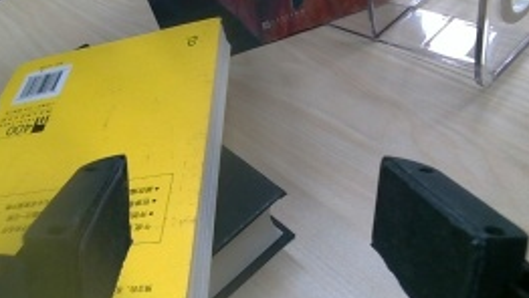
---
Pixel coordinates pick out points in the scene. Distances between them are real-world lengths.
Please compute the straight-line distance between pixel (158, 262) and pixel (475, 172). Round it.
0.16 m
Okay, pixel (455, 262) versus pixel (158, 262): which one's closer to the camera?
Pixel (455, 262)
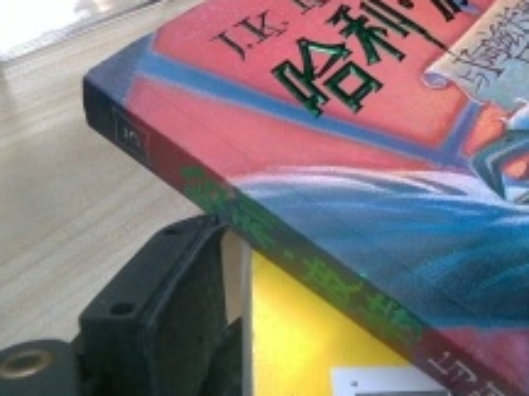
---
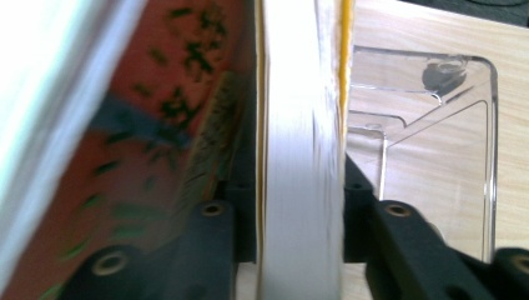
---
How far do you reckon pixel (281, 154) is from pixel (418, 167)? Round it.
0.27 m
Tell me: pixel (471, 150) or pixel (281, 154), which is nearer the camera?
Pixel (281, 154)
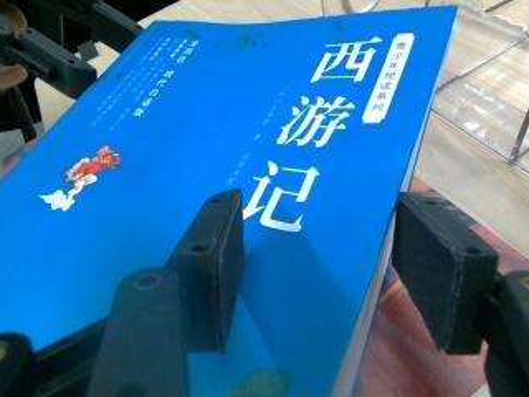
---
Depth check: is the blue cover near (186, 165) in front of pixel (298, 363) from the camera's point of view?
No
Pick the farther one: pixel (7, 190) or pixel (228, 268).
Pixel (7, 190)
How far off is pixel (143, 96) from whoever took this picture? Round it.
0.18 m
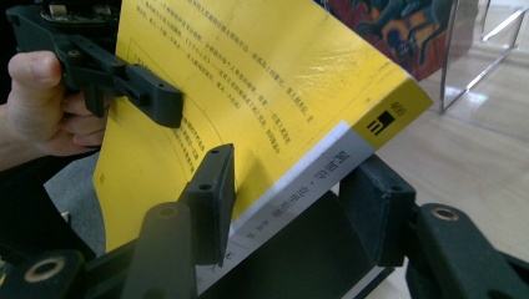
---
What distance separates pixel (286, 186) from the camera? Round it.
0.10 m
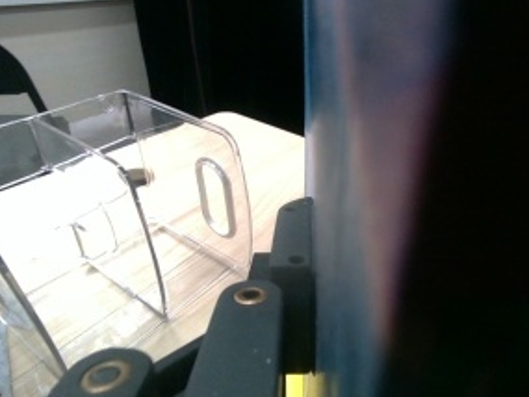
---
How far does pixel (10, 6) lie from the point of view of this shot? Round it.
1.31 m
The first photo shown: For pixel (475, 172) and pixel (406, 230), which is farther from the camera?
Pixel (475, 172)
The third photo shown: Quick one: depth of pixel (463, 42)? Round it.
0.31 m
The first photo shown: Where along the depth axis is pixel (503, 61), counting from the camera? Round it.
0.27 m
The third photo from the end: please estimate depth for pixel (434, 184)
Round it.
0.22 m
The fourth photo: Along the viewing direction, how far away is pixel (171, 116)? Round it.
0.17 m
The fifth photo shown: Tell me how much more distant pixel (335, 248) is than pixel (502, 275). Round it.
0.12 m
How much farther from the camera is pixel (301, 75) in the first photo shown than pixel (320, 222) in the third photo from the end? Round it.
0.20 m
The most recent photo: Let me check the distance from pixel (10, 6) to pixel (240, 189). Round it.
1.37 m
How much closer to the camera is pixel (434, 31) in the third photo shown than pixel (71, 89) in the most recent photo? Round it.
1.21 m
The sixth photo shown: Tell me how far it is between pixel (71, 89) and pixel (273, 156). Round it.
1.21 m
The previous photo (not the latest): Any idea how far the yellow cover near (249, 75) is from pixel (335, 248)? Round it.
0.12 m
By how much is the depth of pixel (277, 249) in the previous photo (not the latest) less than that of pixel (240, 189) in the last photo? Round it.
0.14 m
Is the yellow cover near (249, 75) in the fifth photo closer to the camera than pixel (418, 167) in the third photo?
Yes
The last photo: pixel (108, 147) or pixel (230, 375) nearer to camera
Pixel (230, 375)
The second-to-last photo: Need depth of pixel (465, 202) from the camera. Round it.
0.20 m
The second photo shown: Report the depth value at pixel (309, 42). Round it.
0.12 m
